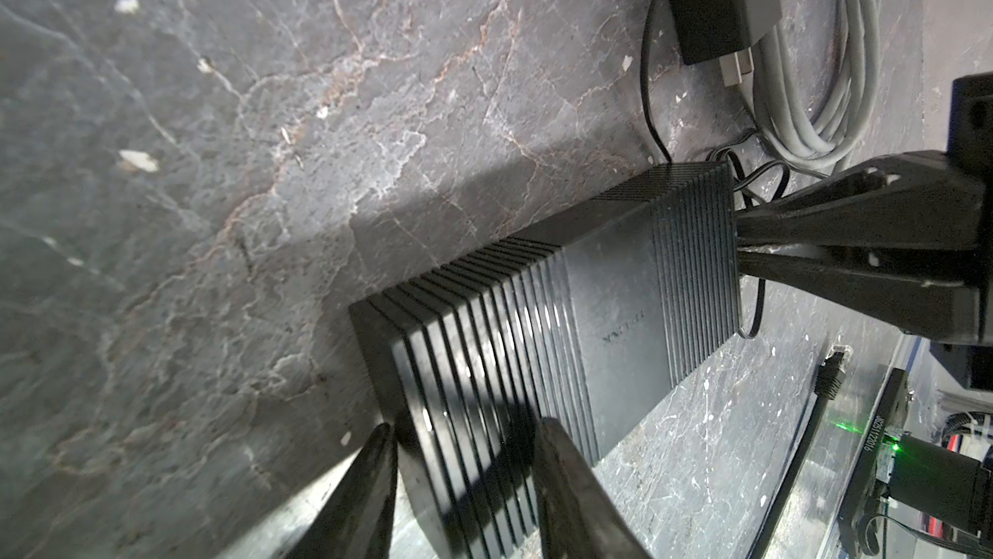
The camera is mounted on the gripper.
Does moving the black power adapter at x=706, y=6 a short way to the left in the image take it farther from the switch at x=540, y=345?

no

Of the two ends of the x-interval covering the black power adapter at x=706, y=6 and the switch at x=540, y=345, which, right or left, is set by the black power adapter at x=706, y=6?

right

